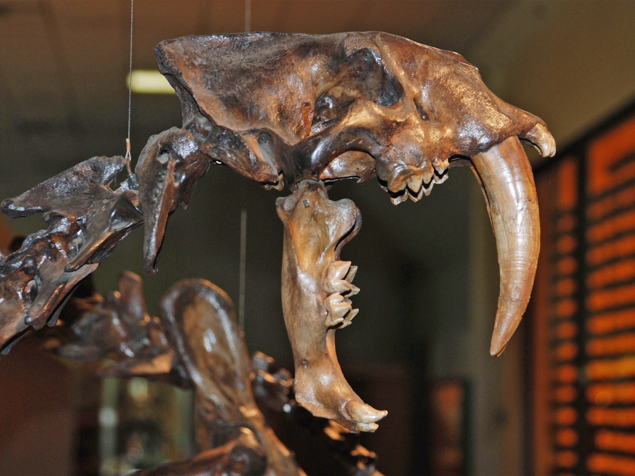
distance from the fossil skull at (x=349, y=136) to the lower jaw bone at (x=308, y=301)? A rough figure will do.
13 centimetres.
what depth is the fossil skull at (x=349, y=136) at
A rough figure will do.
79 centimetres.
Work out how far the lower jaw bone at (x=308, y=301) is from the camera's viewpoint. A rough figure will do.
78 centimetres.
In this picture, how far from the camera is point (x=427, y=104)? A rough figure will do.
85 centimetres.
